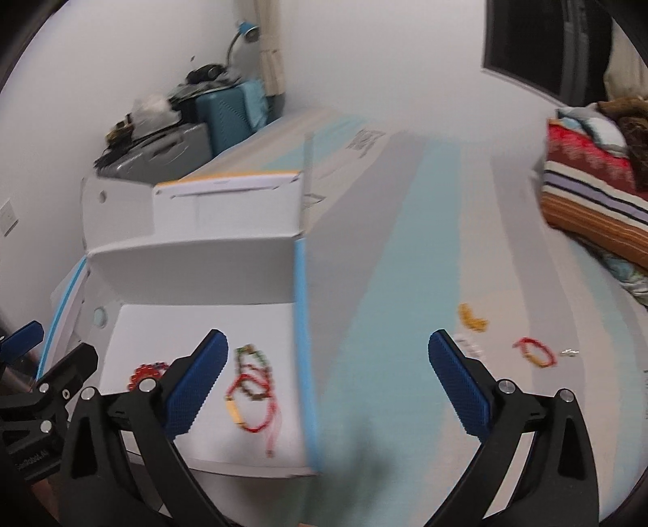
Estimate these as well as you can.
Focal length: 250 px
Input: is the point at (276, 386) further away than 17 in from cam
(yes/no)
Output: no
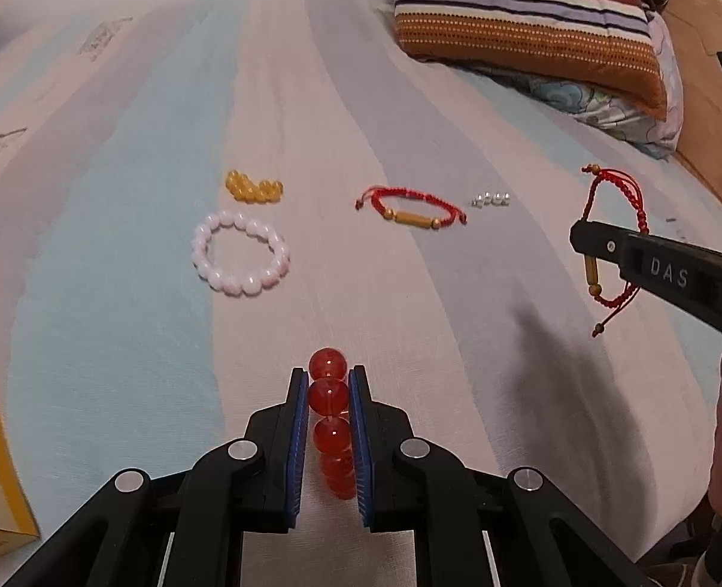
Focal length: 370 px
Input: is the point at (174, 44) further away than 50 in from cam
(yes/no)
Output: no
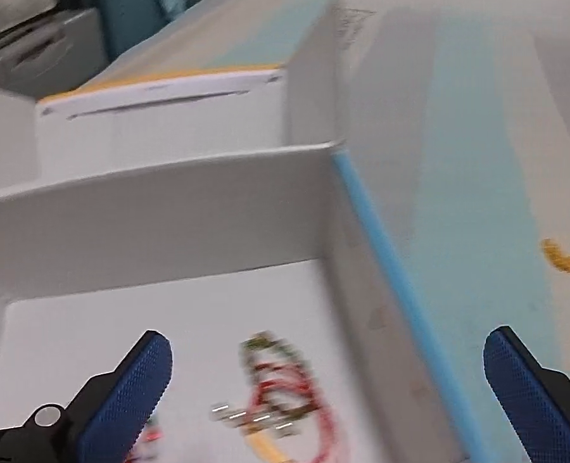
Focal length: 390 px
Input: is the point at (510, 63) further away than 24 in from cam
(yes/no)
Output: yes
